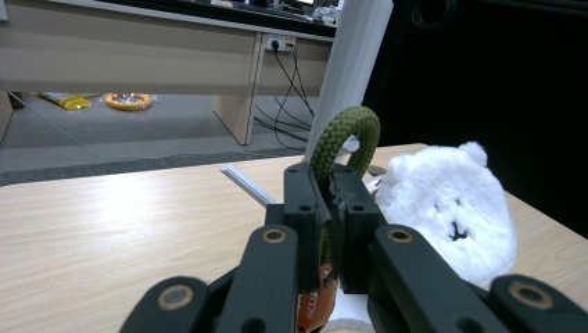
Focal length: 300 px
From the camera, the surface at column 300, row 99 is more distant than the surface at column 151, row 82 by 0.44 m.
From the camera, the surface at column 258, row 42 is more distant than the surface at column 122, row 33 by 0.27 m.
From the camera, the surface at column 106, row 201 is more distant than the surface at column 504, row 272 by 0.09 m.
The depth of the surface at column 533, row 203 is 1.08 m.
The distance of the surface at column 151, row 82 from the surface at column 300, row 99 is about 0.85 m.
